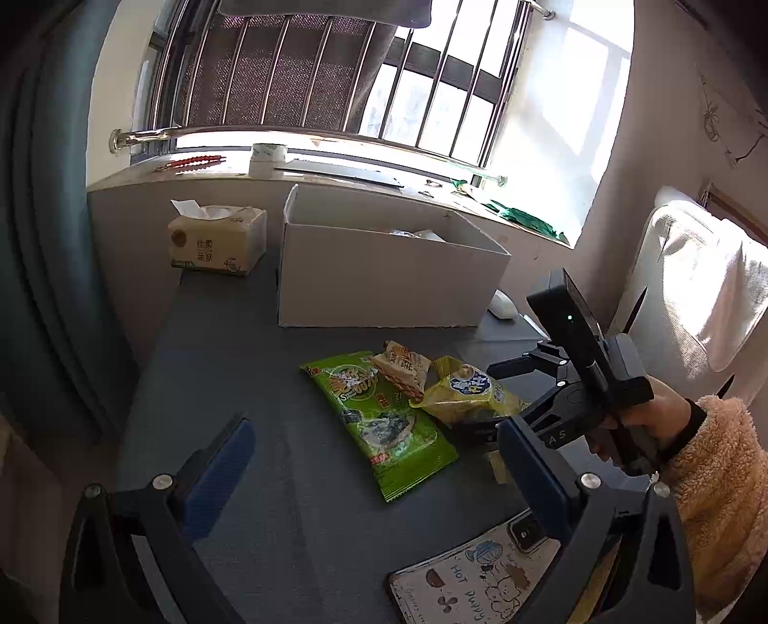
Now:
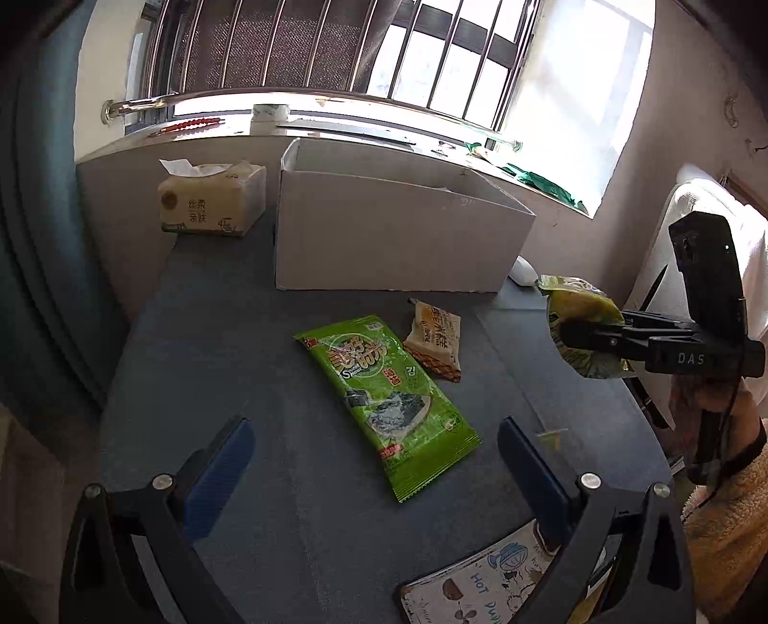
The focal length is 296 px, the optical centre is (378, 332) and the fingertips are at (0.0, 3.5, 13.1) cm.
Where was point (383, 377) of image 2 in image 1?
[374, 401]
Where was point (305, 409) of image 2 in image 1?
[305, 425]
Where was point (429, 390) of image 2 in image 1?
[413, 412]
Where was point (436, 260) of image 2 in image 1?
[420, 300]
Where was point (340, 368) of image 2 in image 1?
[338, 392]
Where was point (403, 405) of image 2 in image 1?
[391, 423]
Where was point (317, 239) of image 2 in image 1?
[316, 284]
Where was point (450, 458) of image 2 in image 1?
[431, 467]
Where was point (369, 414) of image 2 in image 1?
[362, 428]
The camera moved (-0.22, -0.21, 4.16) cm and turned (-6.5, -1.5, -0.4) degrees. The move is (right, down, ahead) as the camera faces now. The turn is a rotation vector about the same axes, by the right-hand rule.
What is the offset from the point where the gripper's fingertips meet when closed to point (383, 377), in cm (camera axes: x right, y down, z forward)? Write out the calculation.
Match in image 1: (374, 401)
Lens distortion: too large to triangulate
Depth ≈ 21.3 cm
Right of the camera = (x - centre x) × depth / focal length = (383 - 378) × 21.3 / 296 = 0.4 cm
Down from the camera = (y - centre y) × depth / focal length = (377 - 332) × 21.3 / 296 = 3.2 cm
Offset = (right, down, depth) - fingertips = (0.4, 3.2, 21.3) - (0.0, 3.5, 13.1) = (0.4, -0.3, 8.2) cm
Between the fingers? no
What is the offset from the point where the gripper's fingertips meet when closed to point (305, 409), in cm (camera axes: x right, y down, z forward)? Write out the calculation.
Match in image 1: (305, 425)
Lens distortion: too large to triangulate
Depth ≈ 19.5 cm
Right of the camera ≈ -5.0 cm
Down from the camera ≈ 5.4 cm
Offset = (right, down, depth) - fingertips = (-5.0, 5.4, 19.5) - (0.0, 3.5, 13.1) = (-5.0, 1.9, 6.4) cm
Between the fingers? no
